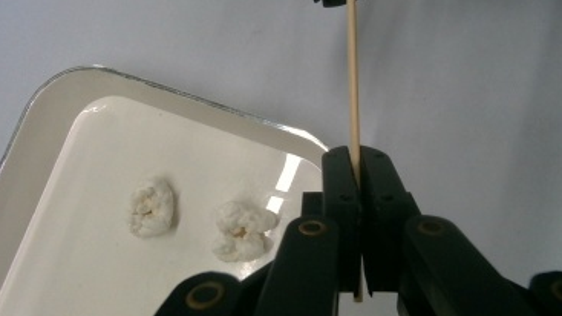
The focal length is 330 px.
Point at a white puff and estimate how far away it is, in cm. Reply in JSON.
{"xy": [152, 197], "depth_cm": 14.3}
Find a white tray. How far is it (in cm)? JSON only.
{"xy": [114, 129], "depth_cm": 15.7}
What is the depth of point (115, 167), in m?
0.155
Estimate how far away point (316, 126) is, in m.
0.150
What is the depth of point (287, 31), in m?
0.157
